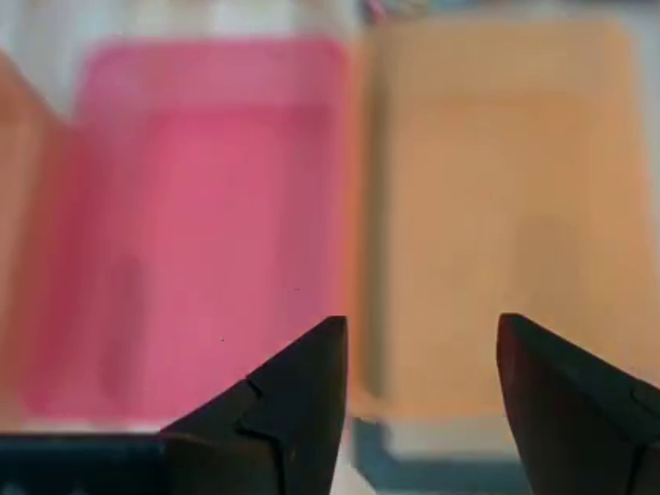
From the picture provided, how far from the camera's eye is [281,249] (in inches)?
15.59

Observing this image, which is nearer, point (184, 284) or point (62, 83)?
point (184, 284)

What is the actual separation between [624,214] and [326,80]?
25.1 cm

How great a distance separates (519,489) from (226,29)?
43.9 centimetres

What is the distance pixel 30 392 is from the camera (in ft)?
1.125

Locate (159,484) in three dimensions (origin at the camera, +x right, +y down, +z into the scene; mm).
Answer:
(-12, 16, 36)

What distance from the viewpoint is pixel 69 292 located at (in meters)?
0.374

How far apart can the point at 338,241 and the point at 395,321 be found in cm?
7.4

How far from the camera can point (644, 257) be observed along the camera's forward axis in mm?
353

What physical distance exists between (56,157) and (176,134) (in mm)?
93

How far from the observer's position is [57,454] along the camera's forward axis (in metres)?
0.037

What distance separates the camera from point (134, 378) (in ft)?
1.251

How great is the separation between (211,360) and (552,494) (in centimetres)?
32.5

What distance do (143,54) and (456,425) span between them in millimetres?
351

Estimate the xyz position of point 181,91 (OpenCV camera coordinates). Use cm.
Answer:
(-12.1, -12.9, 43.7)

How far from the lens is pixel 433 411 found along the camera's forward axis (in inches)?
13.52

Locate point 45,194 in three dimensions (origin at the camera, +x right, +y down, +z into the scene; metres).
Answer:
(-0.196, -0.037, 0.375)

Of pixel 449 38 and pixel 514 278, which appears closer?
pixel 514 278

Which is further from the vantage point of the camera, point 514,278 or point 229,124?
point 229,124

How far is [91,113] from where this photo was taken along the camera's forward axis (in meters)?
0.398

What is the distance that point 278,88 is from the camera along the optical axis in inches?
16.65
